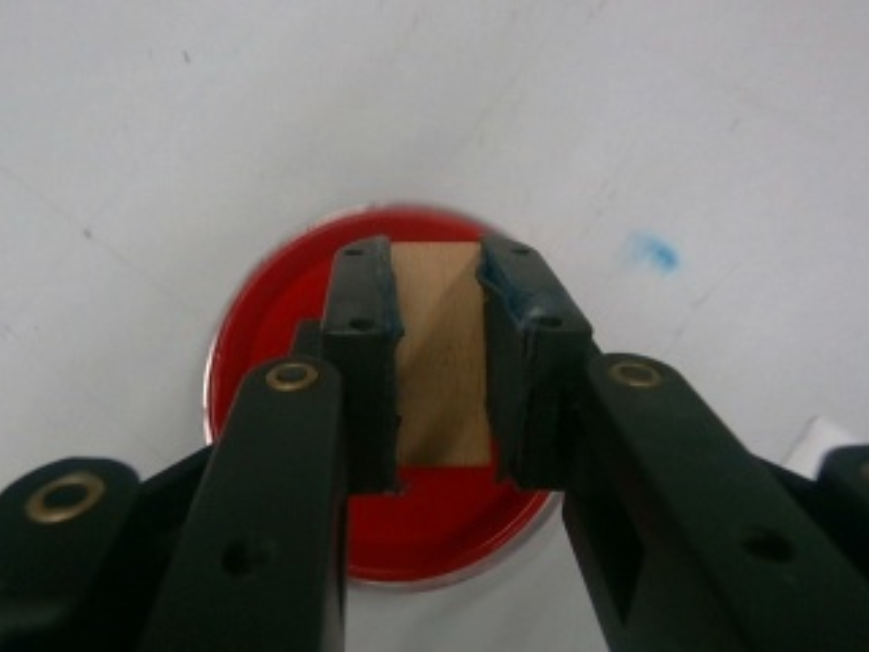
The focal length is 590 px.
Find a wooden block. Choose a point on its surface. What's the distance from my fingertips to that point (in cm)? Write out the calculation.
Where the fingertips would meet: pixel (428, 300), depth ≈ 10.8 cm
Wooden block: pixel (444, 433), depth ≈ 10.3 cm
Ahead = object depth − fingertip depth = 10.3 − 10.8 = -0.5 cm
Right of the fingertips ≈ 0.3 cm
Down from the fingertips ≈ 2.3 cm
Total distance = √(ahead² + right² + down²) = √((-0.5)² + 0.3² + 2.3²) = 2.4 cm
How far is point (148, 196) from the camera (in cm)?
15.0
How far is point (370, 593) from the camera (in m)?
0.126
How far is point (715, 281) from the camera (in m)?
0.134
